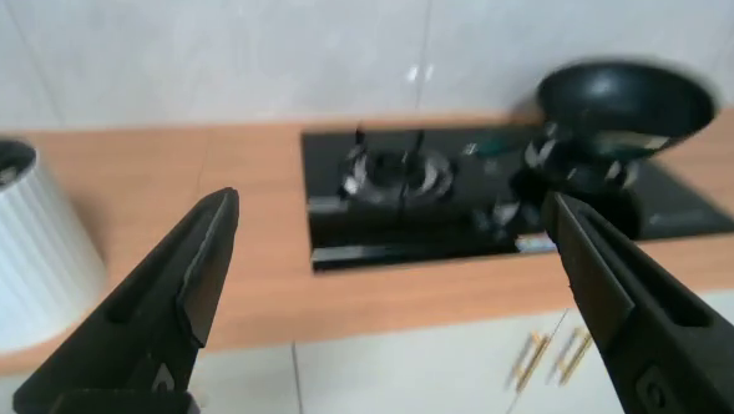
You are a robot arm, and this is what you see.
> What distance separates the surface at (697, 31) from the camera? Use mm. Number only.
1042
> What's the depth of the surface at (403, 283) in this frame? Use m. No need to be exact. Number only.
0.60
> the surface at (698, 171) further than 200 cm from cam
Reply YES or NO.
NO
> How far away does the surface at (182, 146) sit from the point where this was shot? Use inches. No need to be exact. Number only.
33
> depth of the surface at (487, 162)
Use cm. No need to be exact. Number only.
86
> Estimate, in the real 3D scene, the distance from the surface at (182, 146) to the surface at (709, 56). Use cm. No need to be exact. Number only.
136
